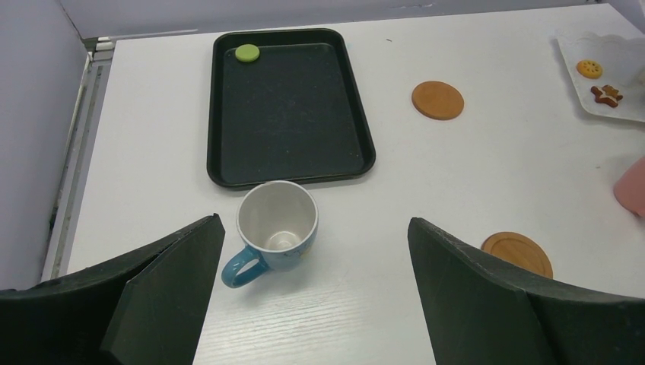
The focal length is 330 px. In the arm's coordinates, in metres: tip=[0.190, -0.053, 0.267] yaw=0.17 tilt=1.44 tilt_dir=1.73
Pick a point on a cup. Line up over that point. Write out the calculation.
Cup: at (276, 220)
Where the gripper would land: (315, 322)
Offset right in the image ≈ -0.050 m
Offset up in the image ≈ 0.111 m
Image right, in the arm's axes = (cos(yaw), sin(yaw)) = (cos(0.17), sin(0.17)) = (0.986, 0.169)
Image up, in the arm's axes = (-sin(yaw), cos(yaw)) = (-0.169, 0.986)
Move = offset right × image right + offset up × image up = -0.050 × (0.986, 0.169) + 0.111 × (-0.169, 0.986) = (-0.068, 0.101) m
Goal = tip + move = (0.190, -0.053) + (-0.068, 0.101) = (0.122, 0.048) m
Distance to move = √((-0.068)² + 0.101²) = 0.122 m
Already lined up (within 0.02 m)? 0.122 ≥ 0.02, so no
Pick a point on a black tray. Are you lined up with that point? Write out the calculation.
Black tray: at (290, 129)
Where the gripper would land: (315, 322)
Offset right in the image ≈ -0.048 m
Offset up in the image ≈ 0.288 m
Image right, in the arm's axes = (cos(yaw), sin(yaw)) = (cos(0.17), sin(0.17)) = (0.986, 0.169)
Image up, in the arm's axes = (-sin(yaw), cos(yaw)) = (-0.169, 0.986)
Move = offset right × image right + offset up × image up = -0.048 × (0.986, 0.169) + 0.288 × (-0.169, 0.986) = (-0.096, 0.276) m
Goal = tip + move = (0.190, -0.053) + (-0.096, 0.276) = (0.094, 0.223) m
Distance to move = √((-0.096)² + 0.276²) = 0.292 m
Lined up (within 0.02 m)? 0.292 ≥ 0.02, so no
